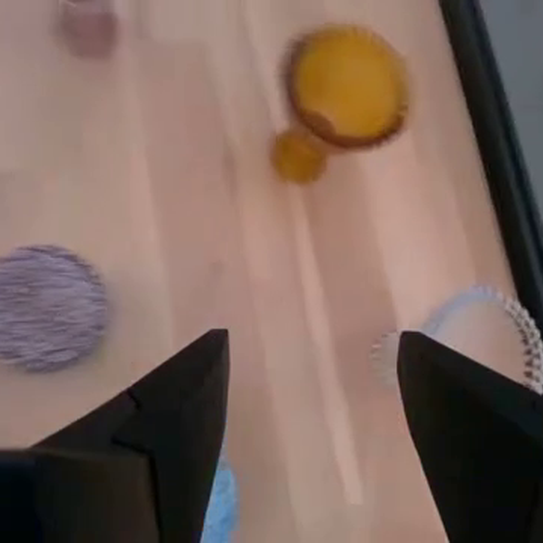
<question>need to line the fingers up with the pink stemmed holder seen at (92,46), which way, left or right?</question>
<answer>left</answer>
<question>Tool tip moves 20 inches along its heading. Still short of the pink stemmed holder seen at (92,46) afterwards? True or false?</question>
<answer>false</answer>
<question>End effector frame, image vertical: up or down toward the pink stemmed holder seen at (92,46)?</question>
<answer>up</answer>
